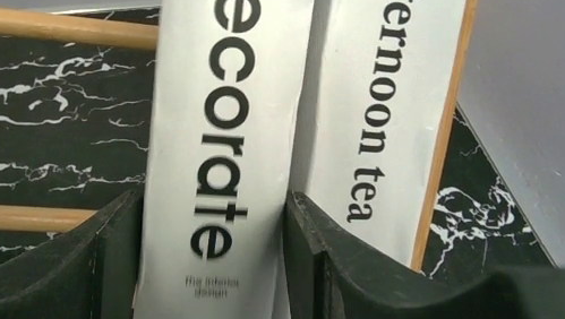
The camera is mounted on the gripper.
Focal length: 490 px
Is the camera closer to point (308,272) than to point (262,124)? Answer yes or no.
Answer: Yes.
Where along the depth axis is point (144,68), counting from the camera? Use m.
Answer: 0.418m.
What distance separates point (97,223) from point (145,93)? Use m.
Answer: 0.314m.
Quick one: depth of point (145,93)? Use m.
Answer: 0.405m.
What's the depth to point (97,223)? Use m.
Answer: 0.109m.
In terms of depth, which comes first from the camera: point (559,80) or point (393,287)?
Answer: Point (393,287).
